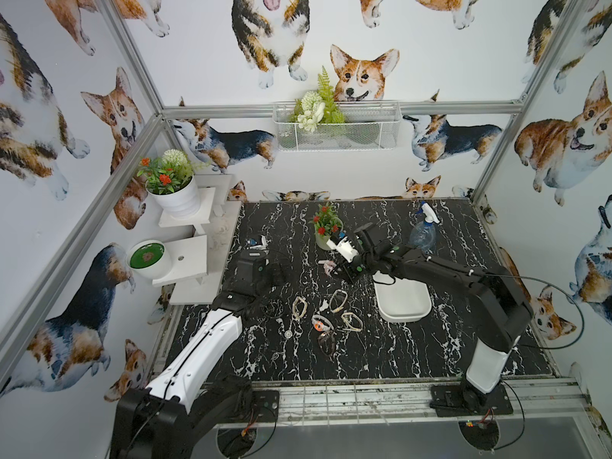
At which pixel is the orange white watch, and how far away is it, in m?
(320, 324), 0.868 m
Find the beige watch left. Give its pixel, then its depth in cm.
(295, 312), 91.6 cm
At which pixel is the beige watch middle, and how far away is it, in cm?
(337, 300), 94.8 cm
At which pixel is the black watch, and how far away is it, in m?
(327, 340), 0.867 m
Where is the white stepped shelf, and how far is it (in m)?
(189, 262), 0.860 m
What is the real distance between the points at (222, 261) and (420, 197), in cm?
87.2
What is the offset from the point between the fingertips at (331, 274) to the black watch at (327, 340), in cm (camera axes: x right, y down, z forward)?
-1.3, 19.9, -1.3
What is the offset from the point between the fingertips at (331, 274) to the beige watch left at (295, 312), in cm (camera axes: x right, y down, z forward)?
-11.6, 12.9, 3.5
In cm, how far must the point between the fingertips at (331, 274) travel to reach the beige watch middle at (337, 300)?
12.2
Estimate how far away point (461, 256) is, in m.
1.063
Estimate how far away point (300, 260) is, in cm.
105.7
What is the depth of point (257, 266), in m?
0.636
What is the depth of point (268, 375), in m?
0.808
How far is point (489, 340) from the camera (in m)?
0.511
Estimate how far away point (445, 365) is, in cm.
82.1
